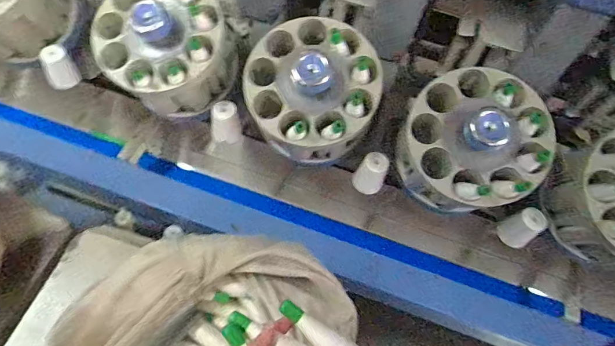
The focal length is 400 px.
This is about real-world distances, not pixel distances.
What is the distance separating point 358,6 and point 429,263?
80.4 centimetres

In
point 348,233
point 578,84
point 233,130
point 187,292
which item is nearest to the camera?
point 187,292

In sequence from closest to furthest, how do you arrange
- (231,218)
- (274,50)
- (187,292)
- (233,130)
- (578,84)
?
(187,292), (274,50), (233,130), (578,84), (231,218)

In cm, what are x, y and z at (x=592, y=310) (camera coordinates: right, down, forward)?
(89.1, 43.1, 126.6)

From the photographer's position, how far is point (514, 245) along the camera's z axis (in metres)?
0.85

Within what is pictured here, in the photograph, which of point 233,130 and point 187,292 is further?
point 233,130

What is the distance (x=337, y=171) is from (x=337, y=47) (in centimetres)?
64.3

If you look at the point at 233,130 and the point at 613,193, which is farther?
the point at 233,130

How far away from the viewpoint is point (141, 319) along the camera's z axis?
0.68m

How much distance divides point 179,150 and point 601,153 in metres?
1.16

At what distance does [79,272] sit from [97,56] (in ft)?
1.43

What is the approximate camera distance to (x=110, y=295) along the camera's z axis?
704 millimetres

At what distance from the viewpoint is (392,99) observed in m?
1.06

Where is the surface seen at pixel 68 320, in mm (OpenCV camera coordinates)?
(-395, 243, 663)

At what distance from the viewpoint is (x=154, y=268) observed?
2.446 feet

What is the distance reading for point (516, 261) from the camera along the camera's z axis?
50.40 inches

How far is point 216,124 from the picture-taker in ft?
2.76

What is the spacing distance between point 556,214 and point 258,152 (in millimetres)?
872

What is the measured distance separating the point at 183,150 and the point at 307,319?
1.01 meters

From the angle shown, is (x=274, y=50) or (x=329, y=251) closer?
(x=274, y=50)

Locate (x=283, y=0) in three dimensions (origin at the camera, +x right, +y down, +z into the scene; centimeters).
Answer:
(-5.7, -40.8, 95.8)

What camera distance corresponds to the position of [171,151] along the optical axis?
1.38 meters

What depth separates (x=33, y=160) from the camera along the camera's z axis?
4.020 feet
